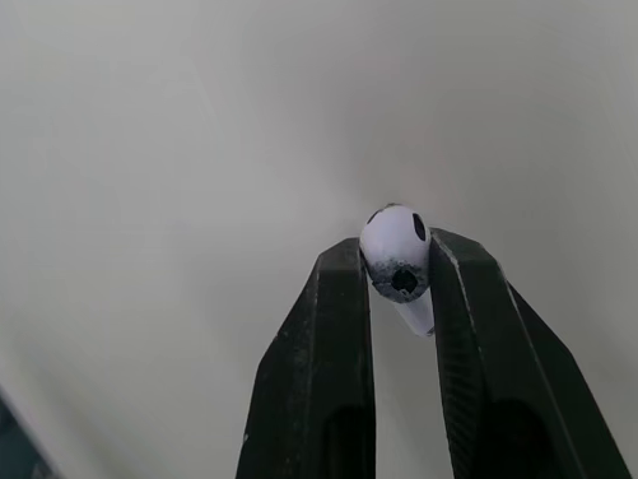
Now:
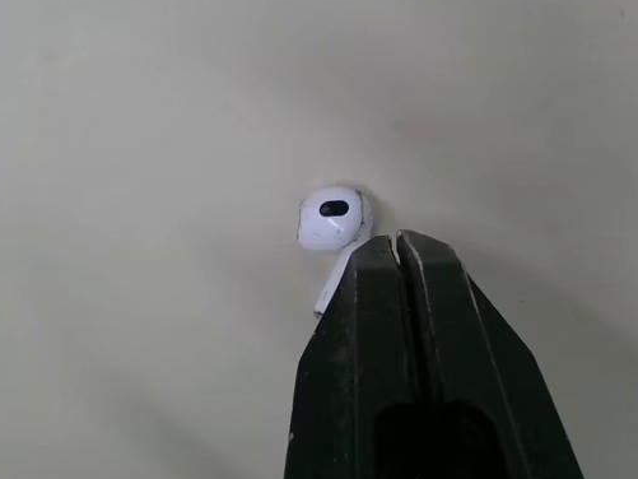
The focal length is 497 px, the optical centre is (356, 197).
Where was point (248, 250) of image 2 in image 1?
[274, 104]
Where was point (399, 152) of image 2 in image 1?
[478, 53]
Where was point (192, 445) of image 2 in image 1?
[132, 304]
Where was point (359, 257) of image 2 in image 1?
on the gripper
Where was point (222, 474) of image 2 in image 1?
[155, 345]
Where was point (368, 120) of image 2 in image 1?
[459, 5]
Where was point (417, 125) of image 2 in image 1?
[507, 30]
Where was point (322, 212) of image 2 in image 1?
moved
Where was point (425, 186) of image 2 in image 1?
[492, 100]
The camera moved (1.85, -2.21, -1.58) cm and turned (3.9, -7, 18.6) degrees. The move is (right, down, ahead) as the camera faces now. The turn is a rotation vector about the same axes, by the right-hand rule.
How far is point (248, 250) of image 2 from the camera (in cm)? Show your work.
Match in image 1: (274, 104)
Lens distortion: small
Corrected for the turn = (274, 104) rotated by (-3.9, 7, -18.6) degrees = (316, 160)
Parallax in y = 160 - 250 = -90 px
Pixels from centre = 160 - 197 = -37 px
Depth = (focal length * move down - pixels from centre * move ahead) / parallax = (497 * (-2.21) - (-37) * (-1.58)) / (-90) = (-1098.37 - 58.46) / (-90) = -1156.83 / (-90) = 12.9 cm
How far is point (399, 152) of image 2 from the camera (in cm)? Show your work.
Match in image 1: (478, 53)
Lens distortion: small
Corrected for the turn = (478, 53) rotated by (-3.9, 7, -18.6) degrees = (492, 43)
Parallax in y = 43 - 152 = -109 px
Pixels from centre = 43 - 197 = -154 px
Depth = (focal length * move down - pixels from centre * move ahead) / parallax = (497 * (-2.21) - (-154) * (-1.58)) / (-109) = (-1098.37 - 243.32) / (-109) = -1341.69 / (-109) = 12.3 cm
